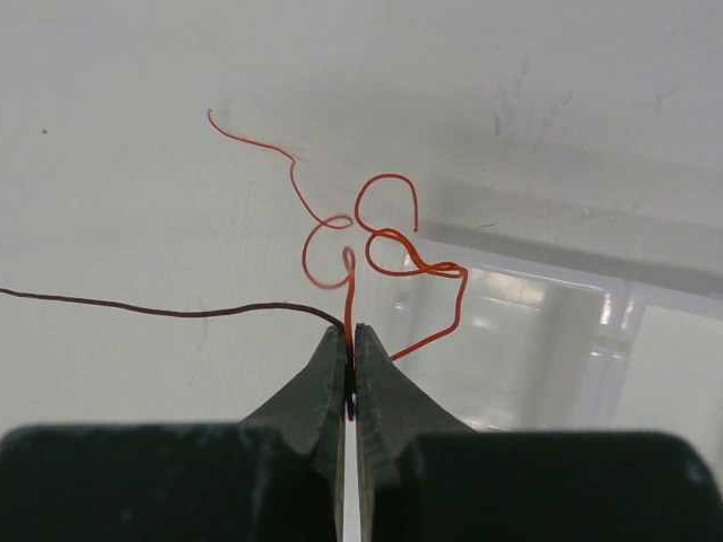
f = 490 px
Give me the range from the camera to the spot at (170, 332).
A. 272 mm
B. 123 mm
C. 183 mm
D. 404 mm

D

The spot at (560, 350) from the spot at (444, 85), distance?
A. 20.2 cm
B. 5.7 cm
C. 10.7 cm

A

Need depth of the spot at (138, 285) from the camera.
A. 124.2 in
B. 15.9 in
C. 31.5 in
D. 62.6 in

B

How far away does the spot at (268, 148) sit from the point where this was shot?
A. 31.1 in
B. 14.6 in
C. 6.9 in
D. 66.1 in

B

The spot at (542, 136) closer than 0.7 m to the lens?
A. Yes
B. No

A

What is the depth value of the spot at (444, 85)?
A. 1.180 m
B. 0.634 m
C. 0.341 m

C

